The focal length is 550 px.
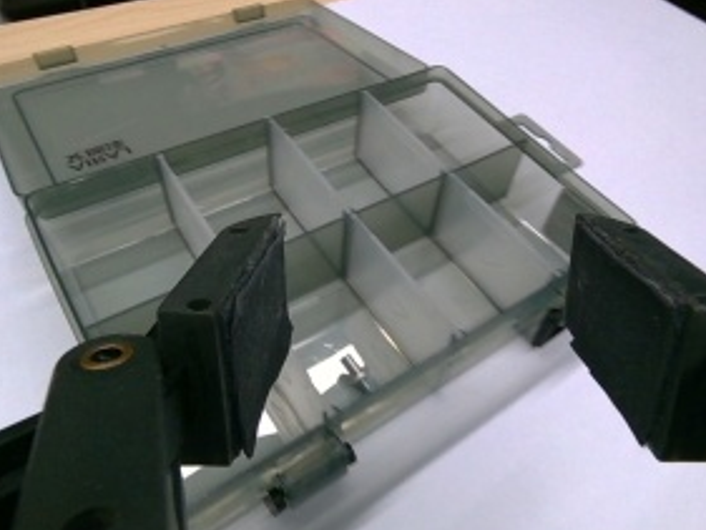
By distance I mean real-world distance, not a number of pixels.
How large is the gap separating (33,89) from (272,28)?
138mm

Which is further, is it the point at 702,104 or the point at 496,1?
the point at 496,1

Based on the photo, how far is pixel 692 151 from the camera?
314mm

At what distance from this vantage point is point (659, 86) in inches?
14.06

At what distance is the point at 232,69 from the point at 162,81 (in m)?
0.04

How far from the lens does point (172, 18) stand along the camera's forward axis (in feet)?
1.27

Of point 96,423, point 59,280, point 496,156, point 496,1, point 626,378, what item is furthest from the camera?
point 496,1

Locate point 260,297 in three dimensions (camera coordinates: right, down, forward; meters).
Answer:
(-0.015, 0.005, 0.089)

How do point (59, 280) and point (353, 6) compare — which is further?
point (353, 6)

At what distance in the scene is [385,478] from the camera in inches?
7.29

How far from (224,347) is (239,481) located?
0.08 meters

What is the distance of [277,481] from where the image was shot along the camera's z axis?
0.499ft

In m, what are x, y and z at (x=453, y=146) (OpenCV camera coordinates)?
(0.052, -0.061, 0.276)

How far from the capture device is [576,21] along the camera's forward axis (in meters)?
0.40

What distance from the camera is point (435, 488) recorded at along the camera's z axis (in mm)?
184

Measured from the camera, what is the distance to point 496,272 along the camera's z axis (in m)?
0.22

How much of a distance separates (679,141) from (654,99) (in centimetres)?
4.4

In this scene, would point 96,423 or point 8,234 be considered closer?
point 96,423

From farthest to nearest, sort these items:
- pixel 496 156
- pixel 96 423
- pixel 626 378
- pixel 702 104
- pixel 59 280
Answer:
pixel 702 104 → pixel 496 156 → pixel 59 280 → pixel 626 378 → pixel 96 423

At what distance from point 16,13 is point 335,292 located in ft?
5.89

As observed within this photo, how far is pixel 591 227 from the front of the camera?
0.10m

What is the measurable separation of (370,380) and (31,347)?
0.12 metres

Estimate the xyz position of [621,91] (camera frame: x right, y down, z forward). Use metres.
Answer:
(0.179, -0.116, 0.348)
